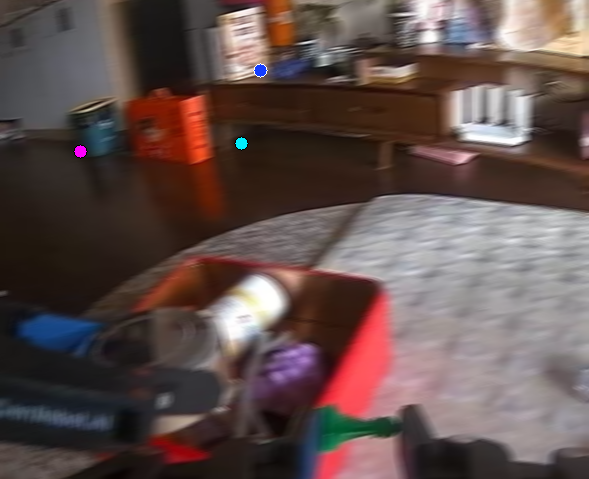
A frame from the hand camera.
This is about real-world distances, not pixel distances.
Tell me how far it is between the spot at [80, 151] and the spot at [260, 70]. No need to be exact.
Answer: My estimate is 1.4 m.
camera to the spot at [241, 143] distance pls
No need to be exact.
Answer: About 2.5 m.
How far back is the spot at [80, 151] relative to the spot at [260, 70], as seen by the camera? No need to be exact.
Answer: Depth difference is 0.7 m.
